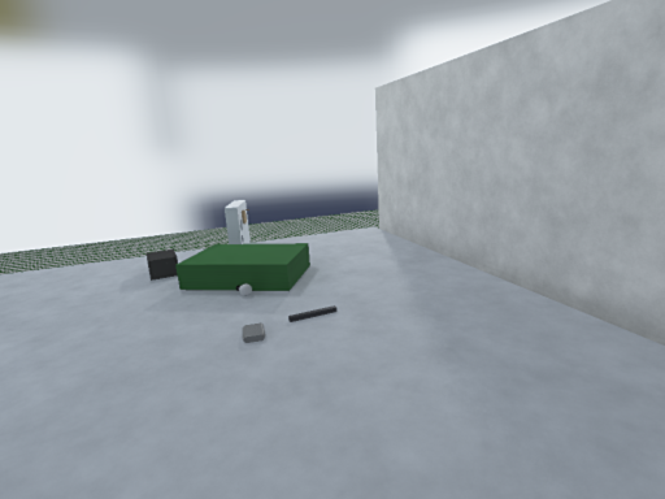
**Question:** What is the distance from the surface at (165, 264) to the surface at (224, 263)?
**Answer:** 20.9cm

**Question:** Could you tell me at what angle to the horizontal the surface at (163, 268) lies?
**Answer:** 90 degrees

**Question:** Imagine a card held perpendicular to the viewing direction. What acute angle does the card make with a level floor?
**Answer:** 75 degrees

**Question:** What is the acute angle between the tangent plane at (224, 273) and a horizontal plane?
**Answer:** 90 degrees

